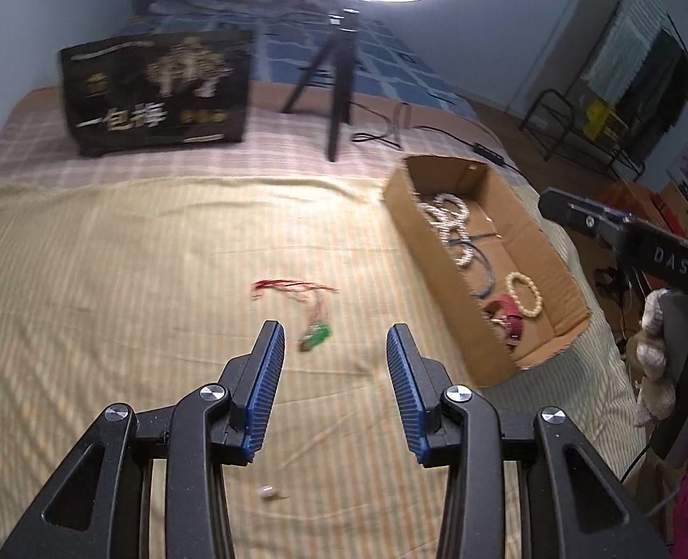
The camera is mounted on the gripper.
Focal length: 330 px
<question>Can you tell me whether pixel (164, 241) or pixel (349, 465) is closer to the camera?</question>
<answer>Pixel (349, 465).</answer>
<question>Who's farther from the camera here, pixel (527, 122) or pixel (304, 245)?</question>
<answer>Pixel (527, 122).</answer>
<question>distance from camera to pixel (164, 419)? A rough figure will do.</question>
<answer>3 inches.</answer>
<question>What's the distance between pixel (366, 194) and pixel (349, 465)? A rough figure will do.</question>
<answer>12 inches.</answer>
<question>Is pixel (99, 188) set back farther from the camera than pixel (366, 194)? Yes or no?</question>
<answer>No.</answer>
